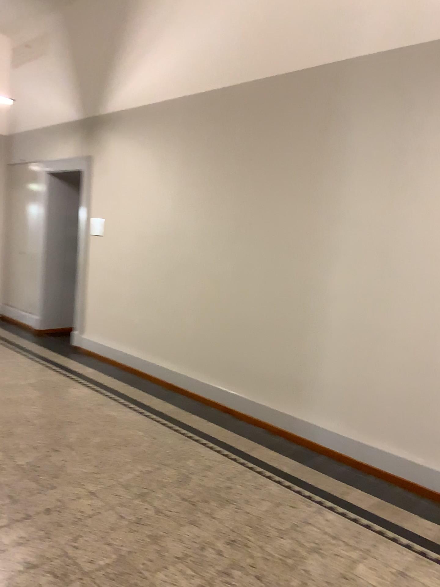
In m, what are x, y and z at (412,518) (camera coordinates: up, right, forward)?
(-1.39, 1.16, 2.93)

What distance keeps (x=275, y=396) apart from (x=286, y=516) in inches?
56.2

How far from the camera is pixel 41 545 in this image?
7.98ft

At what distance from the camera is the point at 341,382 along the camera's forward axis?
12.4 feet

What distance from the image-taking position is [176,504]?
9.47ft

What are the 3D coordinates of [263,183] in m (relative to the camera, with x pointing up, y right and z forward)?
(0.92, 0.39, 4.32)

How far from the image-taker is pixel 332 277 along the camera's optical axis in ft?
12.5

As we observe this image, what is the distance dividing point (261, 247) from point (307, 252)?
500mm

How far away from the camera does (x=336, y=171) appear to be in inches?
149

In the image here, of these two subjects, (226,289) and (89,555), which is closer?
(89,555)

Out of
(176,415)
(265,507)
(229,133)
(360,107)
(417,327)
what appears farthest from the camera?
(229,133)

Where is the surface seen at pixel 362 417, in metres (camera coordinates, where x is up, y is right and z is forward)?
(-0.97, 1.07, 3.64)

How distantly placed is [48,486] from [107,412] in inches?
49.4

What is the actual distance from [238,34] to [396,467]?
3.91 m

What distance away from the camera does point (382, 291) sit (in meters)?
3.51

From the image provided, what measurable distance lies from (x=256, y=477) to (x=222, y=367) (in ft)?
4.98

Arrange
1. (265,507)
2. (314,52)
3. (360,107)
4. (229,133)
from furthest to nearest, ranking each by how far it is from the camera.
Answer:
1. (229,133)
2. (314,52)
3. (360,107)
4. (265,507)

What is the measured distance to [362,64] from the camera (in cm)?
363

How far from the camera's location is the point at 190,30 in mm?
4980

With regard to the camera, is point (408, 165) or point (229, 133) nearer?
point (408, 165)

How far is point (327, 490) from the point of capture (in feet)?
10.5

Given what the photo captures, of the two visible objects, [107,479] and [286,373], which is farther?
[286,373]

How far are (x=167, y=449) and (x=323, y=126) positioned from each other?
2.77 meters
